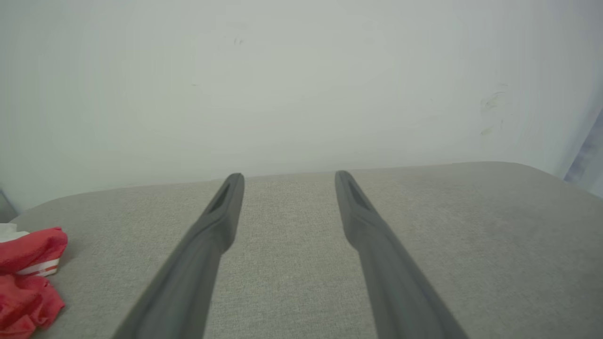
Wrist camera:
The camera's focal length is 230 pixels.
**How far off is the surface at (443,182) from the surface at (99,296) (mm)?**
Estimated: 536 millimetres.

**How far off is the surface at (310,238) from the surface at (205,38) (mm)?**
Estimated: 472 millimetres.

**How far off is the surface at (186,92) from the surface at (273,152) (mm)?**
Estimated: 255 millimetres.

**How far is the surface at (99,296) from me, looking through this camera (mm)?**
225 millimetres.

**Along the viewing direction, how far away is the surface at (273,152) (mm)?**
The camera is 630 millimetres from the surface at (273,152).

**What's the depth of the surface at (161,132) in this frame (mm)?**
It's about 561 millimetres away.

